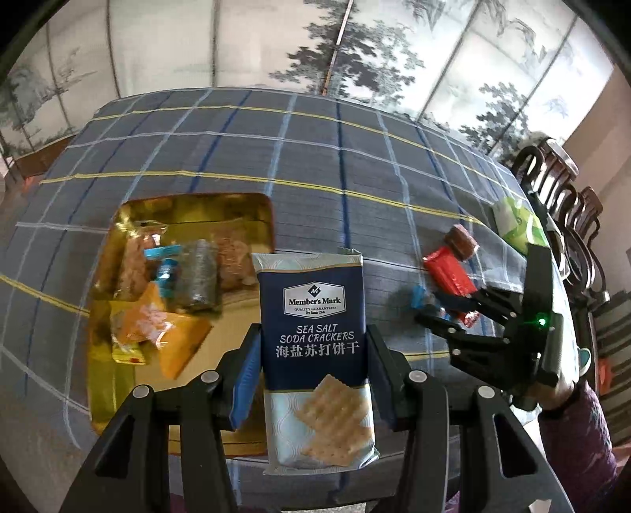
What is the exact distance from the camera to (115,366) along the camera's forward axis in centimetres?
16.9

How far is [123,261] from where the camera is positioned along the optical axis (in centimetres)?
20.2

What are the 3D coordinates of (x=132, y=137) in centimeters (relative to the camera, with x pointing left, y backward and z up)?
(35.2, -31.9, 25.3)

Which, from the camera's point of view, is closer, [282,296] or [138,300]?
[282,296]

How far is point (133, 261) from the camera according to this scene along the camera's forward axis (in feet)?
0.668

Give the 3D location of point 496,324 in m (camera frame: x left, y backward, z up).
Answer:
(-0.275, -0.284, -0.084)

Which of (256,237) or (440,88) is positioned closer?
(256,237)

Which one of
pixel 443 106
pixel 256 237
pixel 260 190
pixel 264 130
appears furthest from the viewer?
pixel 443 106

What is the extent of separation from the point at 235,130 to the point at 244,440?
1.461 ft

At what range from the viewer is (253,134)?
14.30 inches

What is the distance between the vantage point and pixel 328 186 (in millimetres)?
333

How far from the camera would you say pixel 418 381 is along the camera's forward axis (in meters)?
0.069

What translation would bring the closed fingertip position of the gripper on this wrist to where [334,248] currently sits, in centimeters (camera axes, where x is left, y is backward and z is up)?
(-2.4, -15.5, 5.8)

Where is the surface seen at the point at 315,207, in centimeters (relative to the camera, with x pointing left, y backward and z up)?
(-0.2, -30.9, 7.9)

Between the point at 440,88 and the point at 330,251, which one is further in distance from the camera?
the point at 440,88

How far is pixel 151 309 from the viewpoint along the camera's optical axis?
0.555 feet

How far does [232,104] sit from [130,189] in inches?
11.26

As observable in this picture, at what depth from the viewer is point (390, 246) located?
30.5cm

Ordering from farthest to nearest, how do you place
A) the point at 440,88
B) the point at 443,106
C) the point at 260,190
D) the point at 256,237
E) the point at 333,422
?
the point at 443,106 → the point at 440,88 → the point at 260,190 → the point at 256,237 → the point at 333,422

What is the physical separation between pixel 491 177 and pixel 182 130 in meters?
0.750

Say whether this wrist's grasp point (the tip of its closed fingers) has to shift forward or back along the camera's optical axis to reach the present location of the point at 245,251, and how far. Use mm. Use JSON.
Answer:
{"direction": "forward", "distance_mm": 105}

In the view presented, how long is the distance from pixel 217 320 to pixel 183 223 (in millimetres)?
124

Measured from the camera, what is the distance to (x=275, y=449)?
0.090 m

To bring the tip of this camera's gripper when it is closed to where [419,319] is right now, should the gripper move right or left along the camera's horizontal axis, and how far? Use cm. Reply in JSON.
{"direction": "right", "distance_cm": 12.0}

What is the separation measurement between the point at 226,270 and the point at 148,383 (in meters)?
0.142

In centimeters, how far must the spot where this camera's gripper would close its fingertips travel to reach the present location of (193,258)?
14.0

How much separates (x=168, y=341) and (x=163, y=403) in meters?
0.136
